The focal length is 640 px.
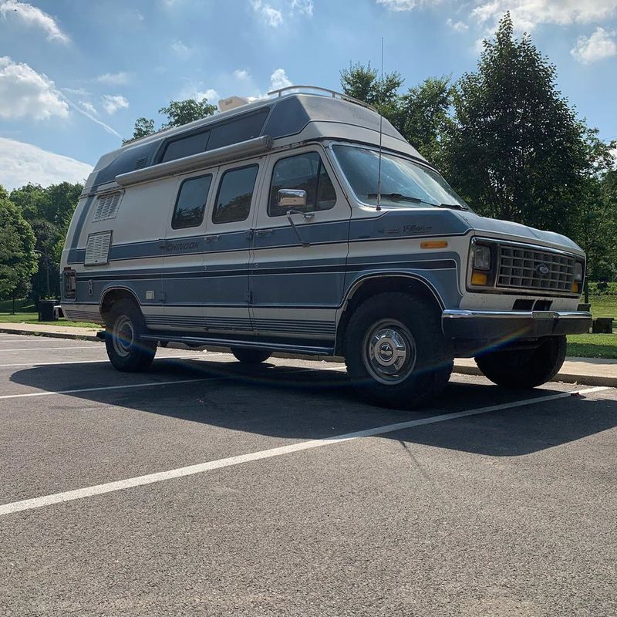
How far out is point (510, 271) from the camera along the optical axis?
5.65 metres

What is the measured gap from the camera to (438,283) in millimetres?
5453

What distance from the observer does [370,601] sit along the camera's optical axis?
232 centimetres

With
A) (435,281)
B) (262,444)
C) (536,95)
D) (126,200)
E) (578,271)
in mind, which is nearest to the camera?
(262,444)

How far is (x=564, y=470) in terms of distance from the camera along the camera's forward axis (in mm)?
3975

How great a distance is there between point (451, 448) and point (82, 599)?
9.23 feet

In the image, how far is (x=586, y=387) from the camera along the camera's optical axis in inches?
306

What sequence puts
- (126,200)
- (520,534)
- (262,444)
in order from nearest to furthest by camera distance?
1. (520,534)
2. (262,444)
3. (126,200)

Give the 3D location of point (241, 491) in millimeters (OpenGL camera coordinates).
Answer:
(-369, -1003, -3527)

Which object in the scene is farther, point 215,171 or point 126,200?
point 126,200

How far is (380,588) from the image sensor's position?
7.91ft

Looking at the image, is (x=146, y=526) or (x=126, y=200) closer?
(x=146, y=526)

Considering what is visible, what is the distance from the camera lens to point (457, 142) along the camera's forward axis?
55.3 ft

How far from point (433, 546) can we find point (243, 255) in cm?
477

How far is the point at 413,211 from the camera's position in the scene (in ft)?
18.5

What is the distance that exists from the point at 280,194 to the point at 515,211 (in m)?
11.7

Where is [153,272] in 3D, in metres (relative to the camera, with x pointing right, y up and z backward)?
(-2.02, 0.47, -8.36)

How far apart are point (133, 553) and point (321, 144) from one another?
4701 mm

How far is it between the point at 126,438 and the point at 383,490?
85.6 inches

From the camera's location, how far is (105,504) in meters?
3.33

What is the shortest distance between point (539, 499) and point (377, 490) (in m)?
0.86

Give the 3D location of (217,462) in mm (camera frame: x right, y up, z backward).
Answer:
(-585, -985, -4125)

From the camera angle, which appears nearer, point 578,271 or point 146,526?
point 146,526
